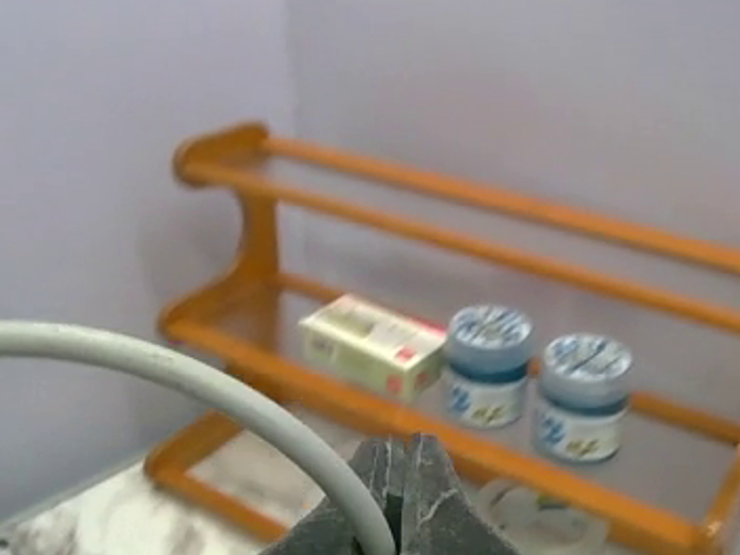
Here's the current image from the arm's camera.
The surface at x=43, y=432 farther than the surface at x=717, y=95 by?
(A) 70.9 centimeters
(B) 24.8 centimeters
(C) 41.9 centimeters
B
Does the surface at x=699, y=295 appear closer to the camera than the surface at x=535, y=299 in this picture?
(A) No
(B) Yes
B
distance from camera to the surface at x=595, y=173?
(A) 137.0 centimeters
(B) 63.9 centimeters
B
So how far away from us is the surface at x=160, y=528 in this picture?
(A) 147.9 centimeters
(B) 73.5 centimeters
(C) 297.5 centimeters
B
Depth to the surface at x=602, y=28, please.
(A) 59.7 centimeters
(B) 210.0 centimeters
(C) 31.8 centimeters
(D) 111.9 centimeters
A
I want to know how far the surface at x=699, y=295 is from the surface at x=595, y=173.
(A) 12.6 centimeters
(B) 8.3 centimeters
A
